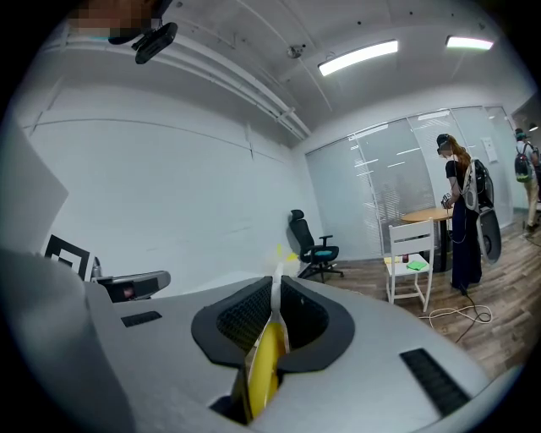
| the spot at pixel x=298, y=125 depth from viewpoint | 2170mm |
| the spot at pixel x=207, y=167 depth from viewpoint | 1149mm |
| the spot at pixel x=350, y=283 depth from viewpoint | 1549mm |
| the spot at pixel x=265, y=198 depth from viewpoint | 1785mm |
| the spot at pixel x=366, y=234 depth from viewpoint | 2123mm |
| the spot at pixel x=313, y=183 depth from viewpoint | 2649mm |
